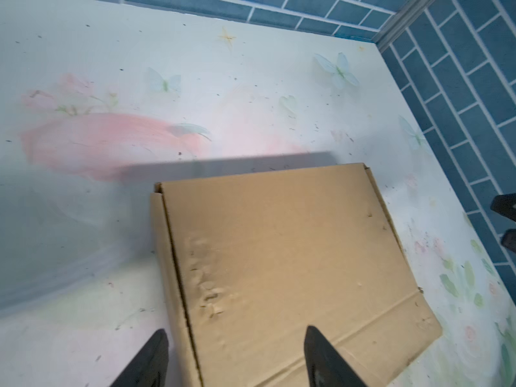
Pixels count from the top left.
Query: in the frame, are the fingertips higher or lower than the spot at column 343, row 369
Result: higher
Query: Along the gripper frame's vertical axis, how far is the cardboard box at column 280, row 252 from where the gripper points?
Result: 3.5 cm down
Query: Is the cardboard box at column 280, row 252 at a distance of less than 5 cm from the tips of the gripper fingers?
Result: no
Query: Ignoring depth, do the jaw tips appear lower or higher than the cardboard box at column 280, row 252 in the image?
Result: lower
